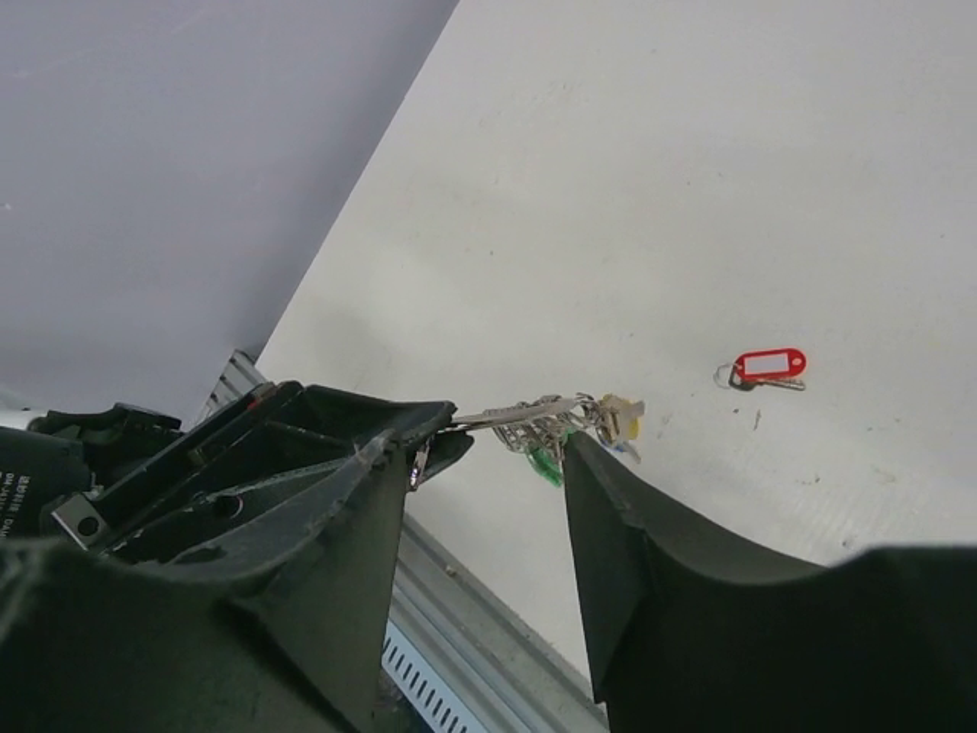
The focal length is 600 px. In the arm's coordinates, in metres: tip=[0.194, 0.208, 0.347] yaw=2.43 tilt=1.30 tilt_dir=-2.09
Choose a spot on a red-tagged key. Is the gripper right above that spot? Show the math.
Red-tagged key: at (779, 362)
Going straight down, the gripper lands at: (759, 538)
Error right in the image ≈ 0.032 m
Error up in the image ≈ 0.123 m
Image right, in the arm's axes = (cos(yaw), sin(yaw)) = (cos(2.43), sin(2.43)) = (-0.757, 0.653)
Image up, in the arm's axes = (-sin(yaw), cos(yaw)) = (-0.653, -0.757)
Move = error right · image right + error up · image up = 0.032 · (-0.757, 0.653) + 0.123 · (-0.653, -0.757) = (-0.105, -0.072) m
New position = tip + move = (0.194, 0.208) + (-0.105, -0.072) = (0.089, 0.136) m
Length of the move = √((-0.105)² + (-0.072)²) = 0.127 m
Lined up (within 0.02 m)? 0.127 ≥ 0.02, so no
